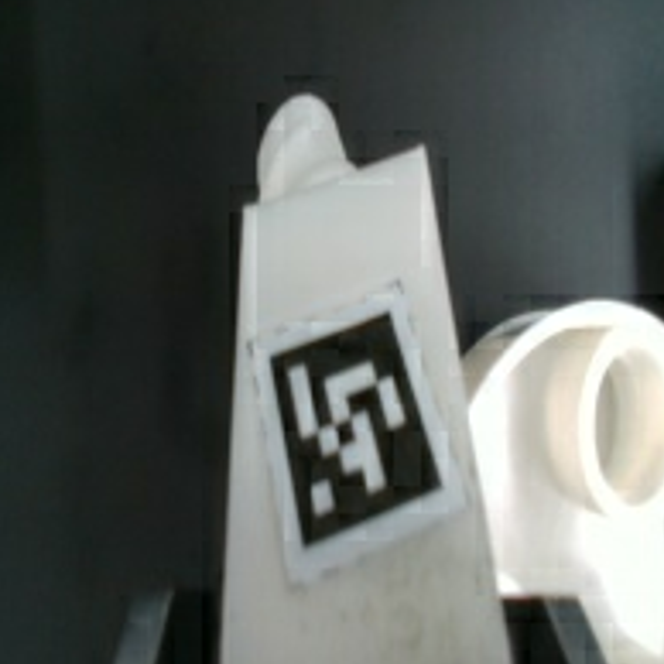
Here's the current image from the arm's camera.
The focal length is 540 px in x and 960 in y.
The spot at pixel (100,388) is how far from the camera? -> 7 in or so.
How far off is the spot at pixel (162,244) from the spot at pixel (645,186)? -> About 6 in apart.
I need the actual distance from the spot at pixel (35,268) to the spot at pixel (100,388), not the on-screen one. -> About 1 in.
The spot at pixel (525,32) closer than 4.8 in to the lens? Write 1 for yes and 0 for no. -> 0
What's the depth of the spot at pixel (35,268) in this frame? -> The depth is 7 in.
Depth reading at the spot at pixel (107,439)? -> Around 7 in.
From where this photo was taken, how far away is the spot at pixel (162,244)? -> Depth: 7 in.
